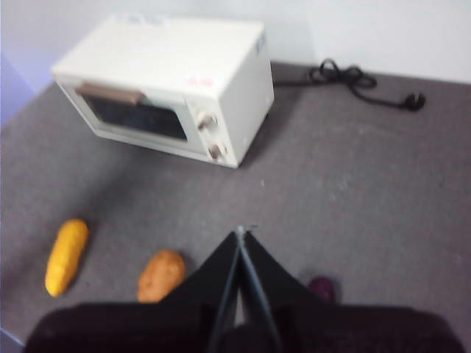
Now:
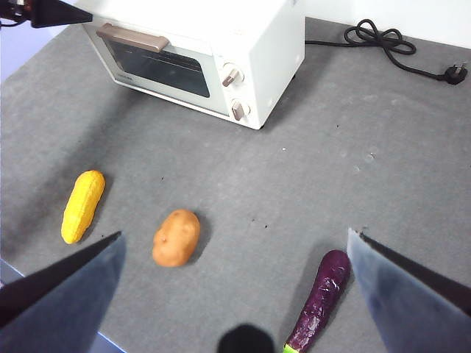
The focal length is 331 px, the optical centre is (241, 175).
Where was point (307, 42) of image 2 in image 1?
[275, 83]
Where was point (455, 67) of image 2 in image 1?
[413, 96]
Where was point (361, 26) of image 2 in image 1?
[324, 66]
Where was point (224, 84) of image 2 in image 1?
[200, 128]
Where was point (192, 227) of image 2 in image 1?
[176, 268]
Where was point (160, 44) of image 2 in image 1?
[136, 99]
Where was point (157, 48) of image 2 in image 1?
[134, 103]
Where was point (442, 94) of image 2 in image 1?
[404, 121]
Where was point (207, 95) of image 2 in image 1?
[185, 140]
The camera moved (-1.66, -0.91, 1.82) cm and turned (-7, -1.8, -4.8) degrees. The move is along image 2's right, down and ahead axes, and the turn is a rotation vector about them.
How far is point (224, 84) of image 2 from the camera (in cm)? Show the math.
Same point in image 1: (200, 128)
Lens distortion: small
Without the rotation = (200, 128) rotated by (7, 1.8, 4.8) degrees = (215, 83)
Shift in x = 215 - 224 = -9 px, too small to triangulate
Depth ≈ 51.0 cm
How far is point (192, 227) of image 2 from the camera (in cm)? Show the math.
Same point in image 1: (176, 268)
Lens distortion: small
Without the rotation = (176, 268) rotated by (7, 1.8, 4.8) degrees = (183, 220)
Shift in x = 183 - 192 = -9 px, too small to triangulate
Depth ≈ 50.3 cm
